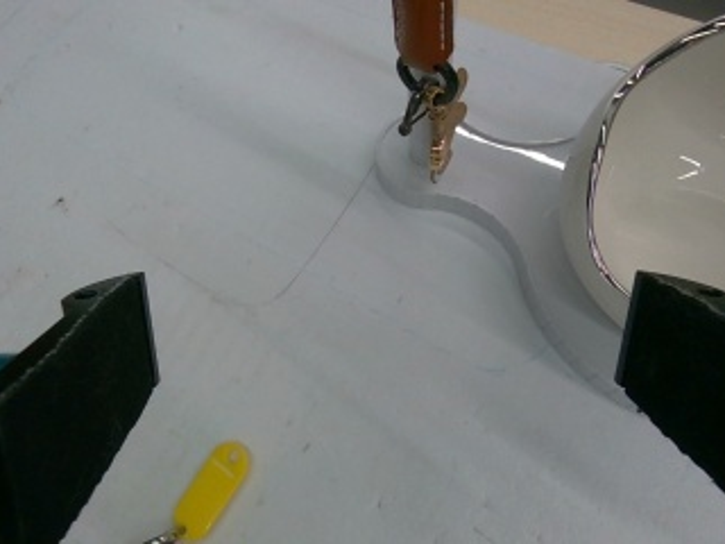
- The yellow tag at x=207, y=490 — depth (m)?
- In this image, the depth of the yellow tag at x=207, y=490 is roughly 0.232 meters.
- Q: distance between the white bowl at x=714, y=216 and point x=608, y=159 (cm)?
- The white bowl at x=714, y=216 and point x=608, y=159 sit about 6.8 centimeters from each other.
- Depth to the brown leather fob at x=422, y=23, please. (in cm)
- In this image, the depth of the brown leather fob at x=422, y=23 is roughly 16.9 centimeters.
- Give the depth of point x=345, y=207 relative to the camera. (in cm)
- Measured from the camera, point x=345, y=207 is 28.5 centimeters away.
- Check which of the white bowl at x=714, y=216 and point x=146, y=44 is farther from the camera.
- Of the white bowl at x=714, y=216 and point x=146, y=44, the one with the larger depth is point x=146, y=44.
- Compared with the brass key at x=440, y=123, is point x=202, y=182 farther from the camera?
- Yes.
